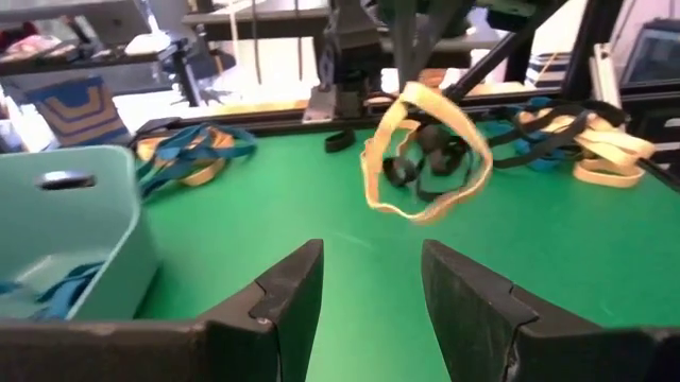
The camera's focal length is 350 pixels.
Distance, please: fingertips to the teal basket @ 74,222.
1. 367 mm
2. 688 mm

1. 367 mm

